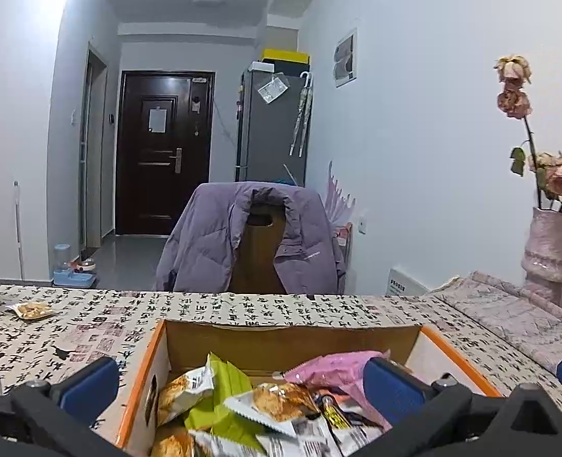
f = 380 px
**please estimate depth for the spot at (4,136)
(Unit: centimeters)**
approx. 214.3 centimeters

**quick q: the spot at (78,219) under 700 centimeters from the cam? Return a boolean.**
true

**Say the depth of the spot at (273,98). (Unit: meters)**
approx. 3.004 meters

